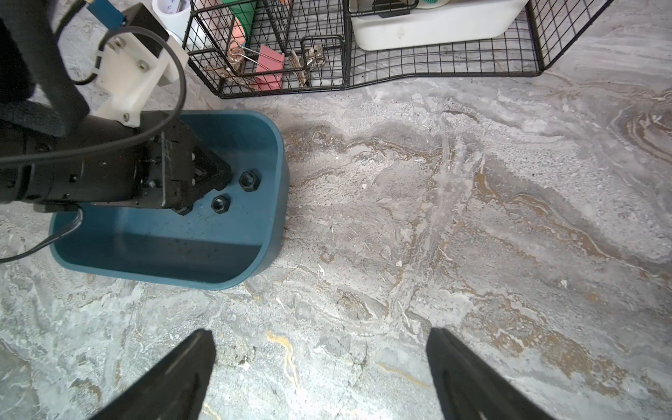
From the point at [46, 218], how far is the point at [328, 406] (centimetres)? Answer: 44 cm
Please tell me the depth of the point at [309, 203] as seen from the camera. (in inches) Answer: 11 in
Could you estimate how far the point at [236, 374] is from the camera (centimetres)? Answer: 24 cm
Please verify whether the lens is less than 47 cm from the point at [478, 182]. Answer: yes
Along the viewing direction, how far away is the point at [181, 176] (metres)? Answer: 0.18 m
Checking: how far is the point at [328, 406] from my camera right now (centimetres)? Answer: 22 cm
